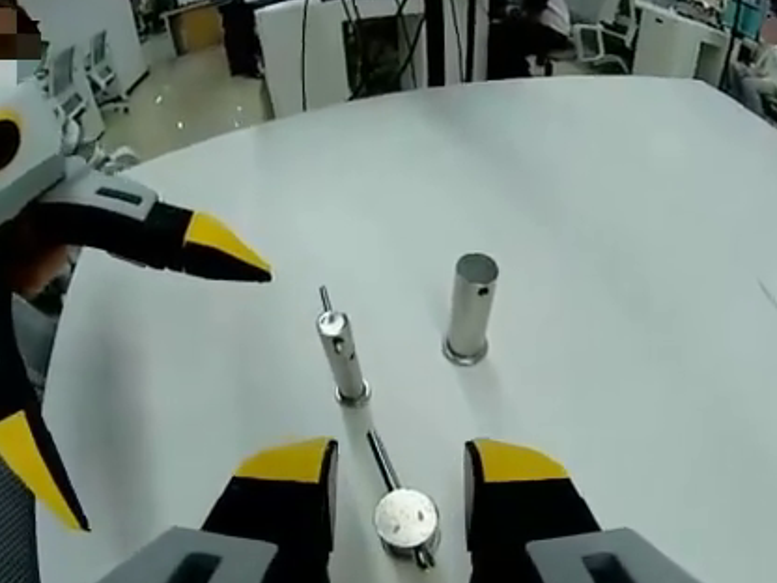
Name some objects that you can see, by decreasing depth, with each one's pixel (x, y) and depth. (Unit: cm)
1. white office chair: [99, 71], 248.9 cm
2. silver metal cylinder: [477, 275], 17.2 cm
3. metal pin: [389, 477], 17.1 cm
4. silver metal cylinder: [333, 327], 15.8 cm
5. silver metal cylinder: [406, 522], 10.2 cm

